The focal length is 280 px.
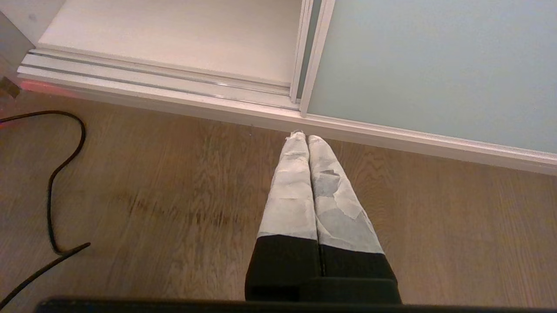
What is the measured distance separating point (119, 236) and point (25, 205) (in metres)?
0.254

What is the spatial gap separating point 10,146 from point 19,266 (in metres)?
0.325

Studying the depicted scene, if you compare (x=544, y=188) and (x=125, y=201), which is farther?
(x=544, y=188)

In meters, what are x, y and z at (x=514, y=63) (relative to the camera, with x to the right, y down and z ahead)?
(0.427, -0.173, 0.511)

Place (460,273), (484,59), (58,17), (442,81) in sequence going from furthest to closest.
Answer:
(58,17) > (460,273) > (442,81) > (484,59)

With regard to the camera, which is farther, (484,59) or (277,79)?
(277,79)

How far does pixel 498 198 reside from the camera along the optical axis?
31.42 inches

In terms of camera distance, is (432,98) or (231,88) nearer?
(432,98)

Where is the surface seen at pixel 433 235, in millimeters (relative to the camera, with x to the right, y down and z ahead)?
(401, 208, 740)

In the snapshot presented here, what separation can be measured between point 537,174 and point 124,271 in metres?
1.175

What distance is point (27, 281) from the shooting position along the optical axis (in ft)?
2.040

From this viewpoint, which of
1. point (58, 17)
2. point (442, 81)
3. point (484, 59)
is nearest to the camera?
point (484, 59)

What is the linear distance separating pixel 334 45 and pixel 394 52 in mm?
111

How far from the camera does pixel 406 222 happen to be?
2.450 ft

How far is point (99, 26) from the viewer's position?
0.818 metres

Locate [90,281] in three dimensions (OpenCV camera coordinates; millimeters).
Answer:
(-438, 286, 633)

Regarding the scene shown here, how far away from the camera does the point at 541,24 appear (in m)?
0.441

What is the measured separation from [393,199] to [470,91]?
1.071 ft

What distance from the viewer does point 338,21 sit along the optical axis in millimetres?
474

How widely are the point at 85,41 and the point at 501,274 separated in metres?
1.296

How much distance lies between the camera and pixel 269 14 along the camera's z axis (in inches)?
34.58

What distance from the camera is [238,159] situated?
2.554 feet

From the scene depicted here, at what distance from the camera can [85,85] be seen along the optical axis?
762 mm
